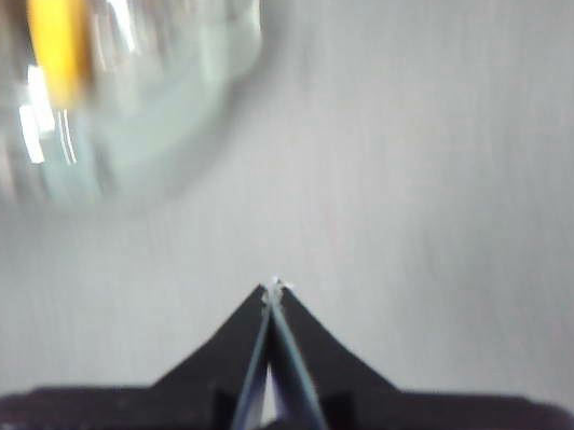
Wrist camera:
[INFO] estimated depth of the yellow-orange corn cob near (57, 21): 39.1 centimetres
[INFO] camera depth of the spot at pixel (463, 387): 39.4 centimetres
[INFO] the spot at pixel (203, 371) depth from viewpoint: 8.4 centimetres
[INFO] Euclidean distance the spot at pixel (463, 387) to the yellow-orange corn cob near (57, 21): 44.0 centimetres
[INFO] straight-line distance the spot at pixel (203, 371) to the spot at pixel (531, 84): 53.5 centimetres
[INFO] camera-to-spot at pixel (531, 84) distance: 51.6 centimetres
[INFO] depth of the spot at pixel (65, 365): 38.5 centimetres
